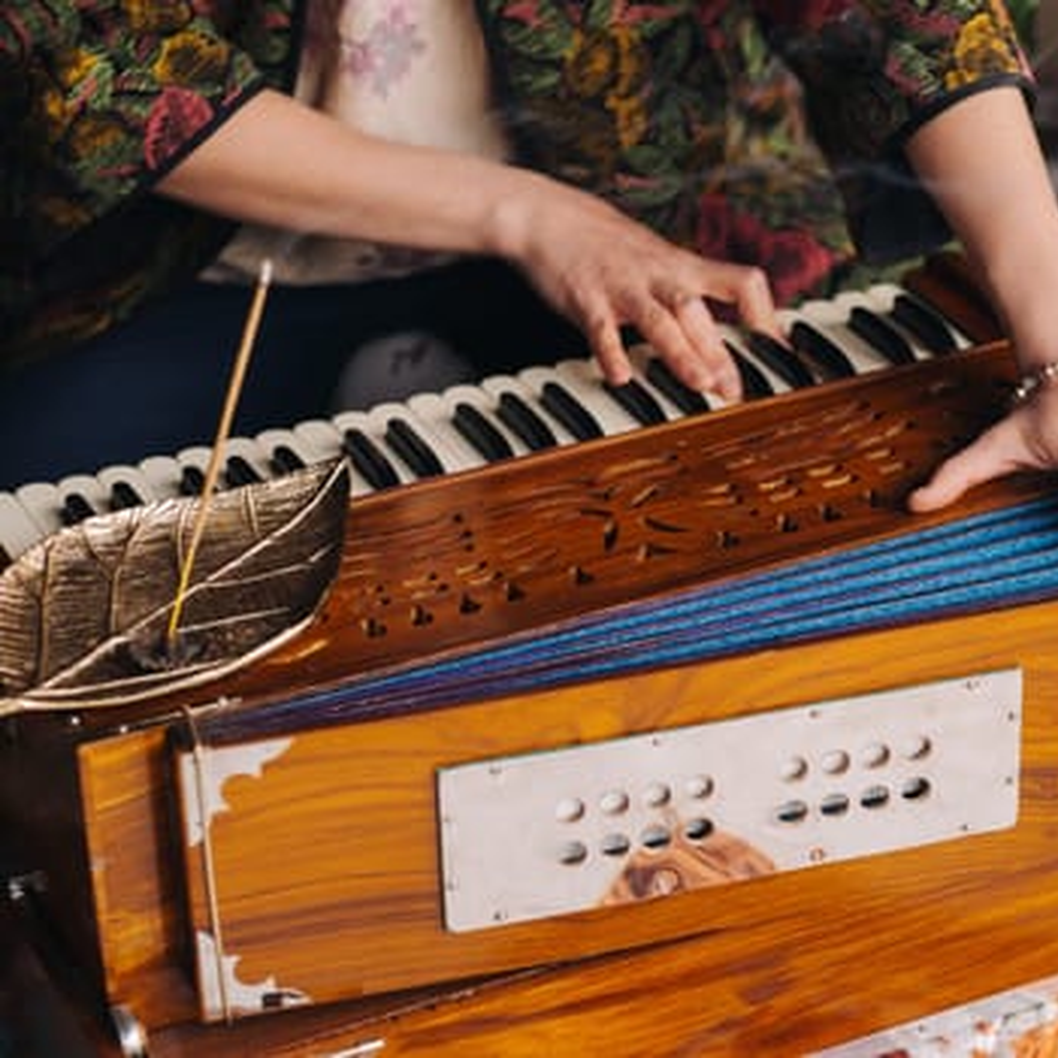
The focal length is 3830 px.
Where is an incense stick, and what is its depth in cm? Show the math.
Position in the image: (219, 448)
Opposite edges: (167, 657), (267, 258)
Span in the image = √((267 − 167)² + (657 − 258)²) = 411 px
Real span ≈ 17.9 cm
Depth = focal length × real span / span in the image = 3830 × 17.9 / 411 = 166.8 cm
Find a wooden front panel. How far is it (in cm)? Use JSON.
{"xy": [382, 838], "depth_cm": 161.6}
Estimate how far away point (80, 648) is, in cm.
162.0
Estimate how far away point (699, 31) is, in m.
2.06
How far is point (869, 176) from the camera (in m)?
2.03
